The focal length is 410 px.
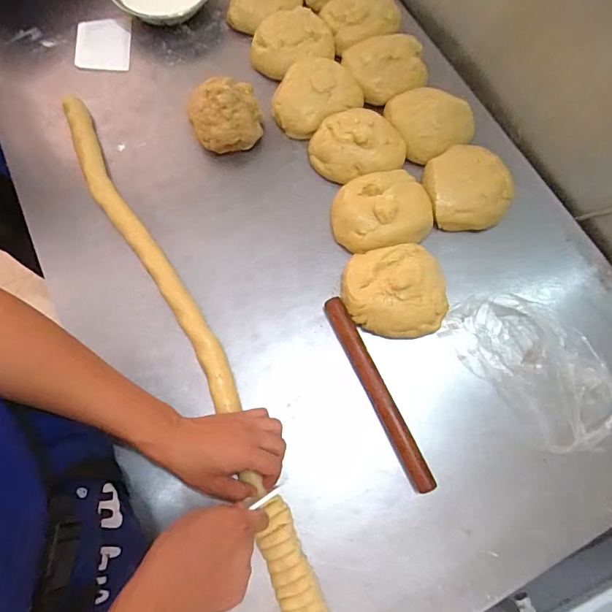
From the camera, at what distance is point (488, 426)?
55.4cm

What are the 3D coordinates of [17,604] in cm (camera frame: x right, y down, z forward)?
(-21.0, 21.8, 29.8)

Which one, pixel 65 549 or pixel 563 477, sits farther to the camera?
pixel 563 477

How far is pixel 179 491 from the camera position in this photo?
520mm

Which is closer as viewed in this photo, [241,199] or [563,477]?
[563,477]

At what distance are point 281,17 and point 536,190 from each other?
0.531 m

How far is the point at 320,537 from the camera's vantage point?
1.680 ft

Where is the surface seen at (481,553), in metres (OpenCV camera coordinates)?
(0.217, 0.306, 0.504)

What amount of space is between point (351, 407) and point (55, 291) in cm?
49.1

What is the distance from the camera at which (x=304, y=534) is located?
513 millimetres

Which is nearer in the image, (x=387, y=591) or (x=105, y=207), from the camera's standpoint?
(x=387, y=591)

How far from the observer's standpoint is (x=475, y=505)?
0.524 metres

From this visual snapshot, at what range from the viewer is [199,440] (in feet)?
1.477

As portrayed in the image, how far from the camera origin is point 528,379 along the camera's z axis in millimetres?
547

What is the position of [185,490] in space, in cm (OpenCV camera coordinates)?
(-15.4, 23.6, 52.3)

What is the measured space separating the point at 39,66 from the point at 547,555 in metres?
1.120

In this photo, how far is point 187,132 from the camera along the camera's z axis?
0.683 m

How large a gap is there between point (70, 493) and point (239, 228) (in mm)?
418

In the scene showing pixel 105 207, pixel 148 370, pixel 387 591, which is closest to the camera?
pixel 387 591

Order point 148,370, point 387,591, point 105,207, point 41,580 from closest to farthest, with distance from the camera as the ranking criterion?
point 41,580 → point 387,591 → point 148,370 → point 105,207

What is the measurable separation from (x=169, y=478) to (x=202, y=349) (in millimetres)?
169

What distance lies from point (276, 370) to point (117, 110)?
0.539m

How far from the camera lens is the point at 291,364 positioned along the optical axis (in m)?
0.577
